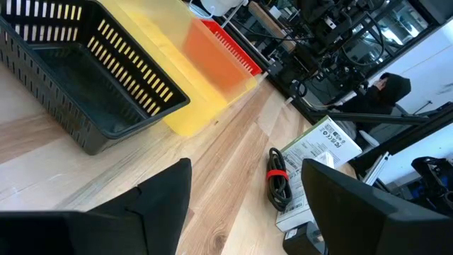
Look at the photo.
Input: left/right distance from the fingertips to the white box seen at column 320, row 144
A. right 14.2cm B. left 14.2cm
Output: A.
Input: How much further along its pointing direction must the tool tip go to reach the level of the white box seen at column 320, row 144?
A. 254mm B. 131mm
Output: A.
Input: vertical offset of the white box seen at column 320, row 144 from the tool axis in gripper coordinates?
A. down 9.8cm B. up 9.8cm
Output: A.
